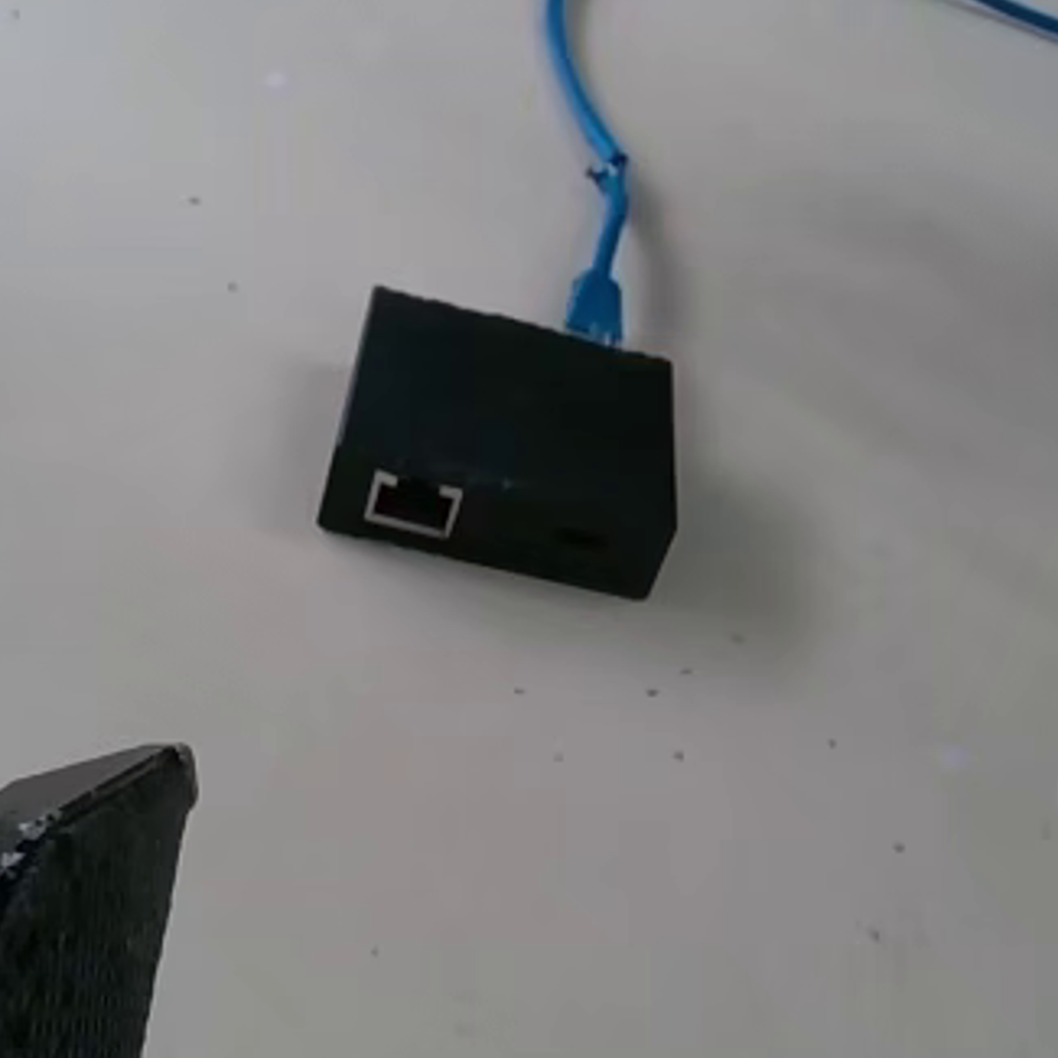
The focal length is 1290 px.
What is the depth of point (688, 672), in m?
0.23
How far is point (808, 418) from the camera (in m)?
0.28
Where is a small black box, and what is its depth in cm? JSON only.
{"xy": [502, 441], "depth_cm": 21.8}
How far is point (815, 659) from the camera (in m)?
0.24
